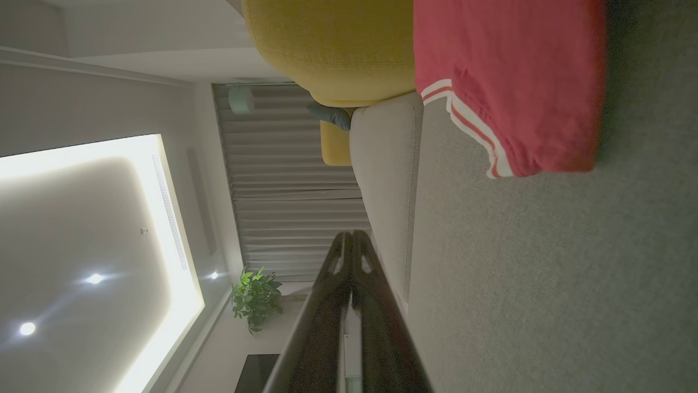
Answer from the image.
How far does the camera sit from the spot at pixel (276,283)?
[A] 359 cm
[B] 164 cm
A
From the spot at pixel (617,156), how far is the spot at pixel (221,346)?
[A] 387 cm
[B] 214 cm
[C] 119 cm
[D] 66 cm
A
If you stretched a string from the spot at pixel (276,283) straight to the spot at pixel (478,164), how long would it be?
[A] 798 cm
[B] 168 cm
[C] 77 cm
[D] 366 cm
D
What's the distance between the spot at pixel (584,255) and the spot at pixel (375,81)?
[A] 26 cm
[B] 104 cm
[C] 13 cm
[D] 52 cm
D
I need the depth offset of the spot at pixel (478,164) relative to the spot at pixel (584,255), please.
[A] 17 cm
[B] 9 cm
B
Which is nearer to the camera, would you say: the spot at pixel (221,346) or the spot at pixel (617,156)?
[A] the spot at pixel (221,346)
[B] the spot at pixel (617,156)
B
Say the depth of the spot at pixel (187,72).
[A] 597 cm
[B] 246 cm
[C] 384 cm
B
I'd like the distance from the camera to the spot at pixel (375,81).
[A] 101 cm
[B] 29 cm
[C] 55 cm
C
